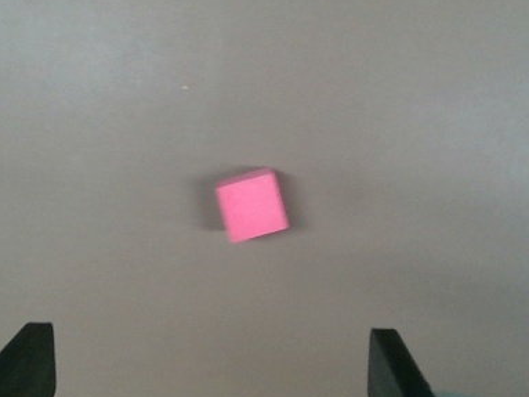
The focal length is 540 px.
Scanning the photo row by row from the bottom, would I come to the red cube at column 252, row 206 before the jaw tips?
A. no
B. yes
A. no
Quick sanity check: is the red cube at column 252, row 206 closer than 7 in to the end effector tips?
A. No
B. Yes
A. No
